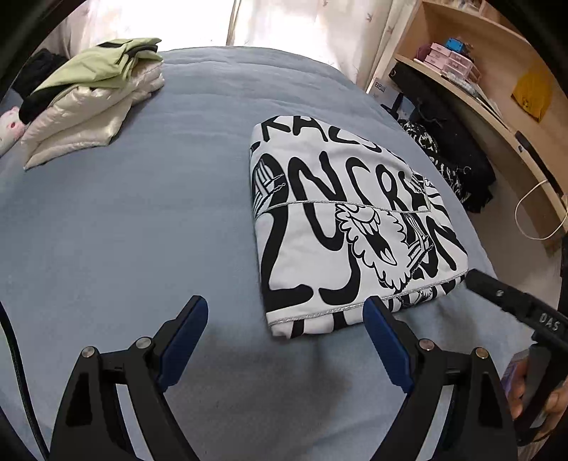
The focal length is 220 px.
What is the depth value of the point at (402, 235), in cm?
Its depth is about 23.9cm.
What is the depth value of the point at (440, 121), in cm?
65.1cm, roughly.
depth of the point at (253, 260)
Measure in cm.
The camera is 23.4cm from the point at (253, 260).
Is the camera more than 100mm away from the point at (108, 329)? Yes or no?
Yes.
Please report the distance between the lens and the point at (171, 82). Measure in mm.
I'd estimate 420mm.
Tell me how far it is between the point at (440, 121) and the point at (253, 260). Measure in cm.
It's about 98.2cm.
